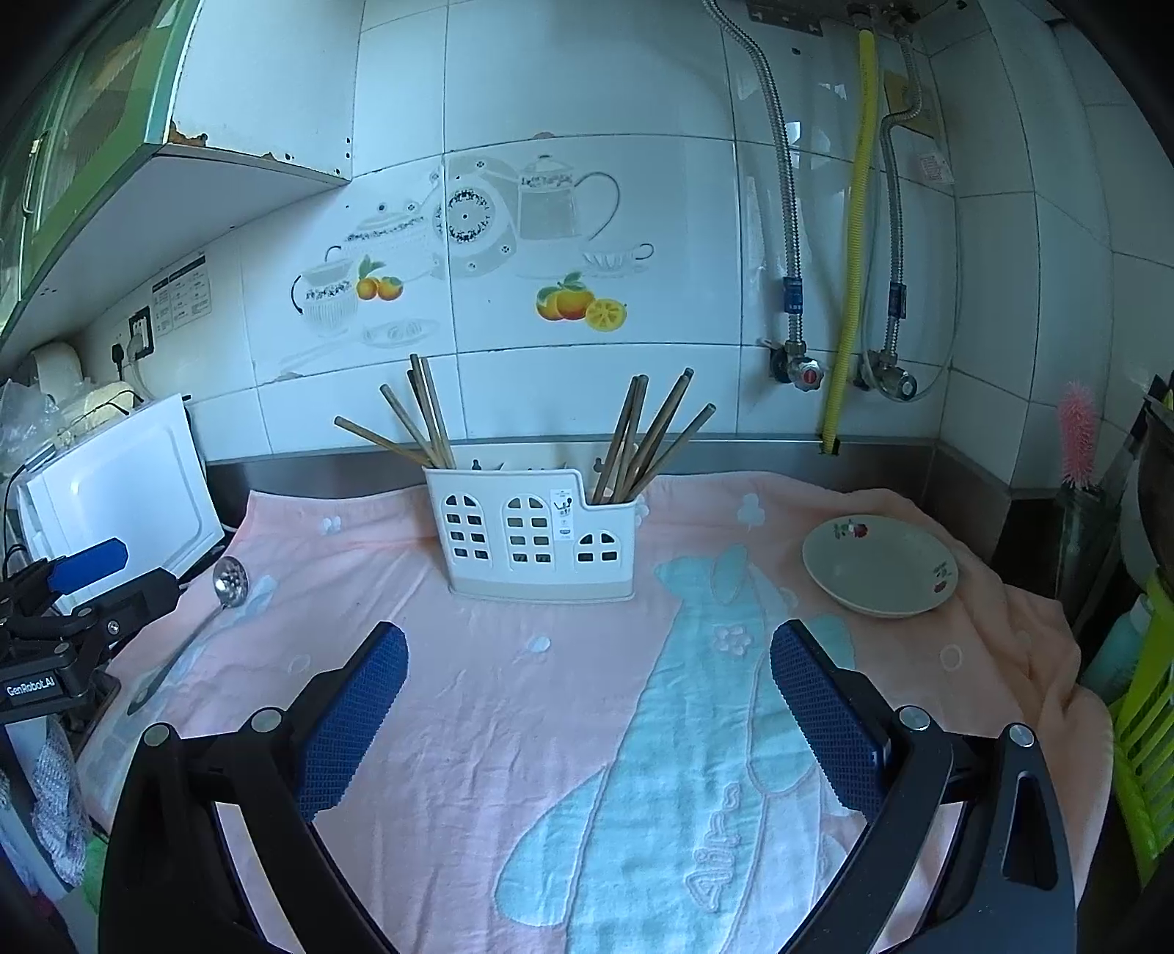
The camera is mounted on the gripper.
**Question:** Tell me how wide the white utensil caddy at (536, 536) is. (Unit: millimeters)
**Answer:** 187 millimeters

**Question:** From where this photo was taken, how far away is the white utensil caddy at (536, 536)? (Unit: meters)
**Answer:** 0.406 meters

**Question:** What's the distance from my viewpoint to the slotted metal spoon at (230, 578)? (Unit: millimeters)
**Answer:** 419 millimeters

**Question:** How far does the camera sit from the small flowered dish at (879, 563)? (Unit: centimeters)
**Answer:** 42.9 centimeters

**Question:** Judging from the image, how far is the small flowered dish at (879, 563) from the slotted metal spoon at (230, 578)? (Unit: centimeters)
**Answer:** 76.6 centimeters

